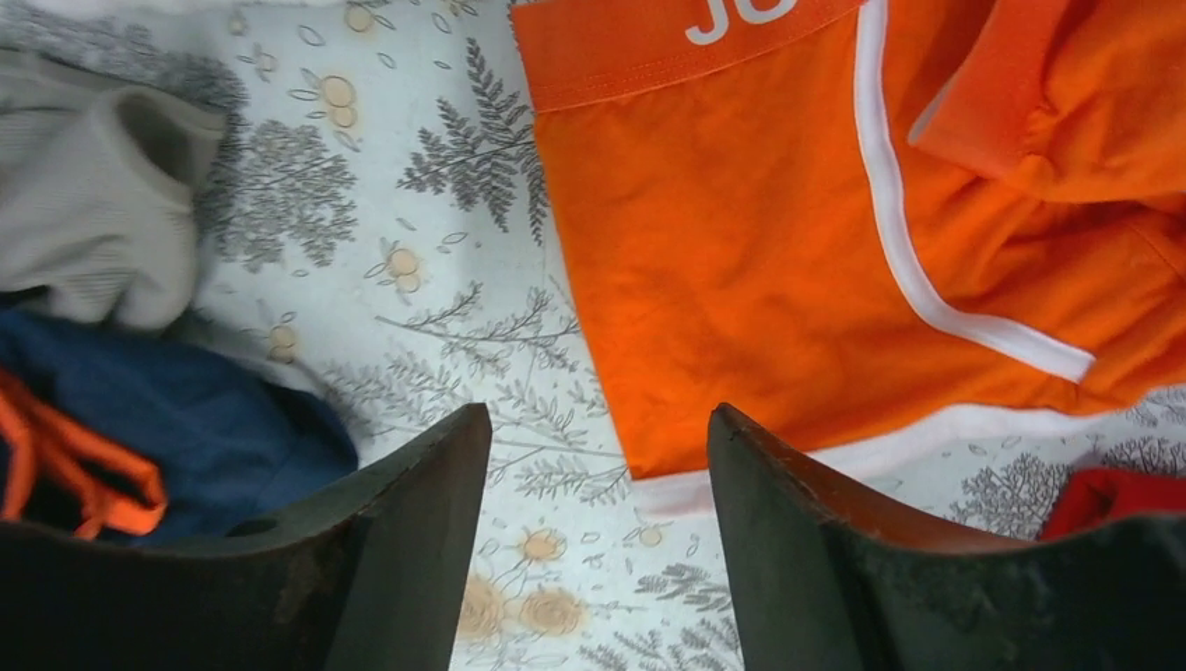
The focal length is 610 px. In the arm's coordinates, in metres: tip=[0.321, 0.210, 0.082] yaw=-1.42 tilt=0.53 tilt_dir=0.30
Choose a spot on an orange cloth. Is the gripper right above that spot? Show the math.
Orange cloth: pixel (55, 446)
Spot straight below the gripper: (615, 323)
Offset right in the image ≈ -0.196 m
Offset up in the image ≈ -0.038 m
Image right, in the arm's axes = (cos(yaw), sin(yaw)) = (cos(-1.42), sin(-1.42)) = (0.150, -0.989)
Image up, in the arm's axes = (-sin(yaw), cos(yaw)) = (0.989, 0.150)
Move = offset right × image right + offset up × image up = -0.196 × (0.150, -0.989) + (-0.038) × (0.989, 0.150) = (-0.067, 0.188) m
Target = tip + move = (0.321, 0.210) + (-0.067, 0.188) = (0.254, 0.398) m
Length of the move = √((-0.067)² + 0.188²) = 0.200 m
Lined up (within 0.02 m)? 0.200 ≥ 0.02, so no
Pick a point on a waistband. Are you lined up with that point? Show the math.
Waistband: pixel (607, 49)
Spot straight below the gripper: (615, 323)
Offset right in the image ≈ -0.002 m
Offset up in the image ≈ 0.088 m
Image right, in the arm's axes = (cos(yaw), sin(yaw)) = (cos(-1.42), sin(-1.42)) = (0.150, -0.989)
Image up, in the arm's axes = (-sin(yaw), cos(yaw)) = (0.989, 0.150)
Move = offset right × image right + offset up × image up = -0.002 × (0.150, -0.989) + 0.088 × (0.989, 0.150) = (0.087, 0.015) m
Target = tip + move = (0.321, 0.210) + (0.087, 0.015) = (0.408, 0.225) m
Length of the move = √(0.087² + 0.015²) = 0.088 m
Lined up (within 0.02 m)? 0.088 ≥ 0.02, so no
